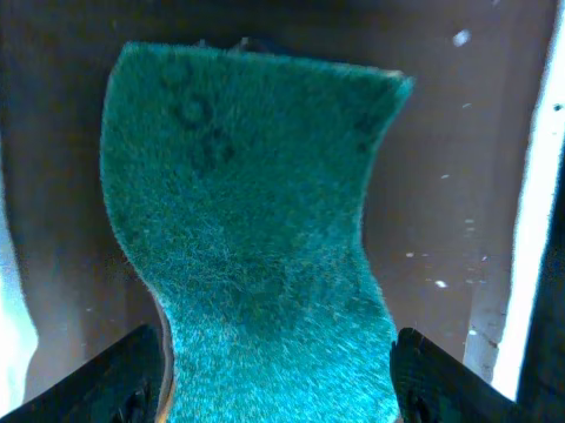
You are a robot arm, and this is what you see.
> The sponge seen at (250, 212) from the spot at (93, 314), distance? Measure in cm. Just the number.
5.9
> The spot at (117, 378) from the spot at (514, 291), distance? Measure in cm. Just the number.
12.8
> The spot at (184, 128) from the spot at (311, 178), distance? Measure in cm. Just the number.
3.2
